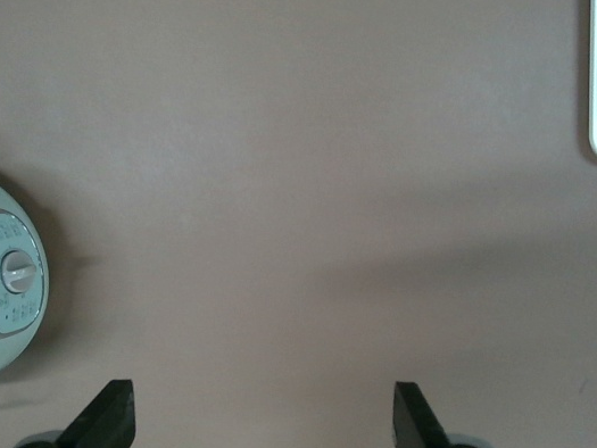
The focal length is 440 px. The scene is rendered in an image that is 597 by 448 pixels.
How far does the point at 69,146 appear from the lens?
0.48 m

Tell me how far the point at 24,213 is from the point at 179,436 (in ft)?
1.01

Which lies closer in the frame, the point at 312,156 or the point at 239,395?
the point at 312,156

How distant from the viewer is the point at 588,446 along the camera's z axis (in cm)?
51.7

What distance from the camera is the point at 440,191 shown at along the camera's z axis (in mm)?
481

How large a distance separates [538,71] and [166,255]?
1.457ft

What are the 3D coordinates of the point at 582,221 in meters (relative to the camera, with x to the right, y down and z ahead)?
(0.312, -0.003, 0.485)

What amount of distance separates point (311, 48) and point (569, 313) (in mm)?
410

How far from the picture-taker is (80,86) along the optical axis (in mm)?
469

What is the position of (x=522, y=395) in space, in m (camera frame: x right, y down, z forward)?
(0.262, 0.200, 0.509)

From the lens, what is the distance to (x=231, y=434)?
516mm

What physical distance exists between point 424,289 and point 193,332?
26.7cm

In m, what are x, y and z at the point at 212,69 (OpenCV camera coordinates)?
(-0.091, -0.162, 0.466)

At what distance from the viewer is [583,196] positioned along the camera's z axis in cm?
48.2

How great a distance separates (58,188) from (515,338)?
0.54m

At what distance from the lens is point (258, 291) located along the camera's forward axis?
19.49 inches

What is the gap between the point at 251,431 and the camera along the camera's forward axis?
0.52 metres

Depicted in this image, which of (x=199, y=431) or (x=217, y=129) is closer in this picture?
(x=217, y=129)

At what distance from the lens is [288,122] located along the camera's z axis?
47.3 cm

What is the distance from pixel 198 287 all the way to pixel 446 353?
0.963 ft
